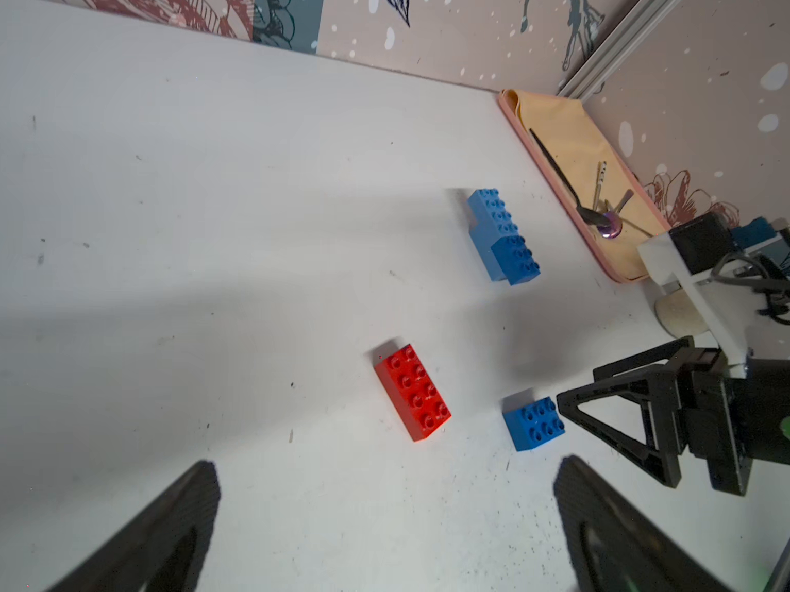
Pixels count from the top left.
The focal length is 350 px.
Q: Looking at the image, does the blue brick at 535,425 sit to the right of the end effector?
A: yes
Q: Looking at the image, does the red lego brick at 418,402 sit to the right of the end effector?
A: yes
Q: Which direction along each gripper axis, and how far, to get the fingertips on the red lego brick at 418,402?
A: 1.1in right, 4.6in down and 5.5in forward
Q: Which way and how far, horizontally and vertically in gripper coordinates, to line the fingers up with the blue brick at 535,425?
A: 5.3in right and 6.4in down
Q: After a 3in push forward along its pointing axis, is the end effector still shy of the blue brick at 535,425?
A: yes
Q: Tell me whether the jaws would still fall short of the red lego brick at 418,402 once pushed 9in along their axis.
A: no
